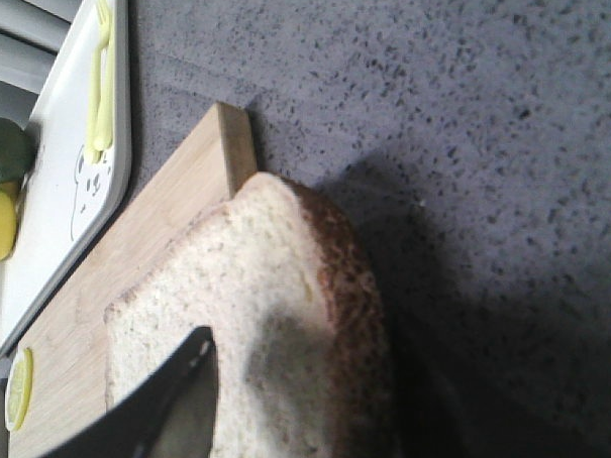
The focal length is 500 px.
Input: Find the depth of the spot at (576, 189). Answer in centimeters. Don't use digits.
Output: eleven centimetres
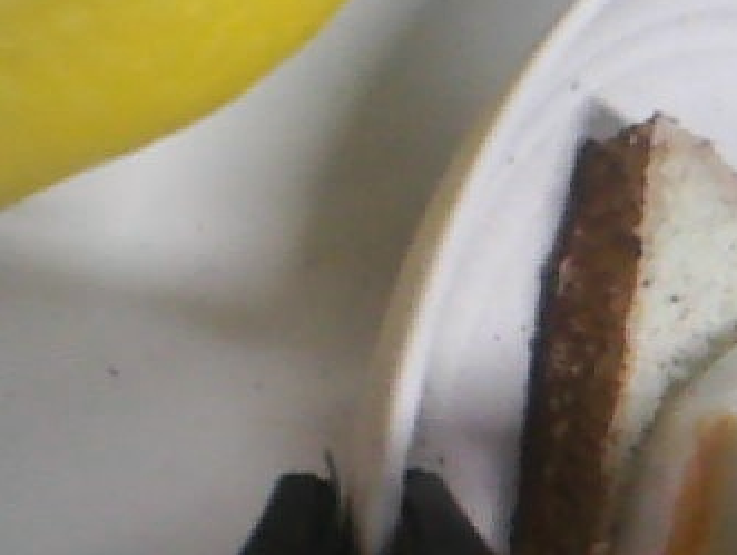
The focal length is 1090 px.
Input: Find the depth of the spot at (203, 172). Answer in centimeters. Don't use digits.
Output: sixteen centimetres
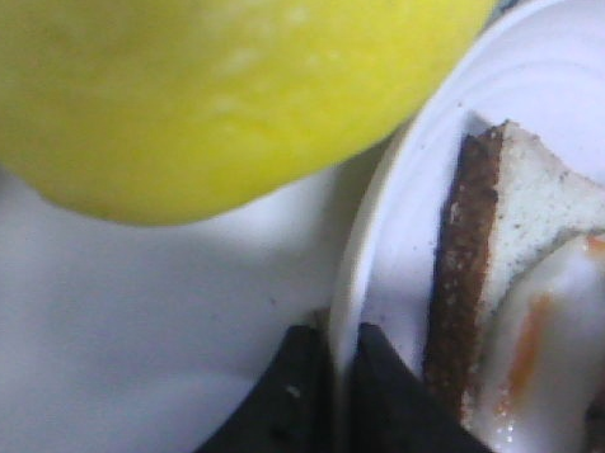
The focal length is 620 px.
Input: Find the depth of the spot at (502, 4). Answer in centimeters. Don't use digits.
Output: eighteen centimetres
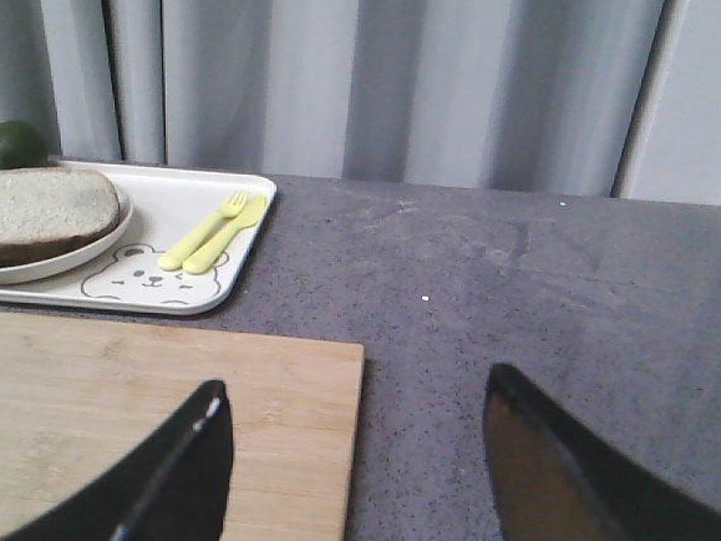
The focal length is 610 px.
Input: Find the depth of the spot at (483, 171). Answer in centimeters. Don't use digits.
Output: seventy-four centimetres
